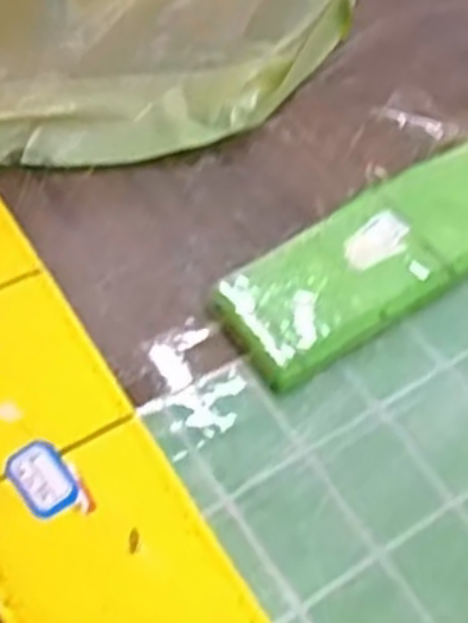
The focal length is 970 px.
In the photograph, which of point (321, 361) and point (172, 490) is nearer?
point (172, 490)

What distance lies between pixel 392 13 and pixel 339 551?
31.5 cm

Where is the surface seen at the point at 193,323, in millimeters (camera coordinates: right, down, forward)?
(-18, 5, 435)

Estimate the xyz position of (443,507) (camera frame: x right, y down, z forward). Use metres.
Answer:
(0.082, 0.076, 0.402)

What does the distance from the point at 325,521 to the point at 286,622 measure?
4.2 cm

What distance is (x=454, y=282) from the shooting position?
17.64 inches

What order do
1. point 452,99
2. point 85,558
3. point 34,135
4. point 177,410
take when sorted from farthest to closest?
point 452,99
point 34,135
point 177,410
point 85,558

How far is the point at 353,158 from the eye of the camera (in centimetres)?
49.7

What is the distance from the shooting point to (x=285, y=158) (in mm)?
491

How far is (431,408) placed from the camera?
16.60 inches

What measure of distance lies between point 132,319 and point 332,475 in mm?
108

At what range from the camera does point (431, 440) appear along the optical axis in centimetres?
41.4

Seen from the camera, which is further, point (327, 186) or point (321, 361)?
point (327, 186)

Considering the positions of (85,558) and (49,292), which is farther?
(49,292)

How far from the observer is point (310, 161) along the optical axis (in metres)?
0.49

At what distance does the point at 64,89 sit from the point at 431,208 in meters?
0.19

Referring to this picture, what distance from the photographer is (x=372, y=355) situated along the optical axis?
1.418 feet

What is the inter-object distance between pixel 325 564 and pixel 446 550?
4.7 cm

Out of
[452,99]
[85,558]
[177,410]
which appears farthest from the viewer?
[452,99]

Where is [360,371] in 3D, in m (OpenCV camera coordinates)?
(0.054, 0.025, 0.427)

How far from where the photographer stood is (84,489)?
37.9 centimetres

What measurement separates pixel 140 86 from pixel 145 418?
17.7 centimetres

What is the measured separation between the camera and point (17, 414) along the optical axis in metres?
0.39
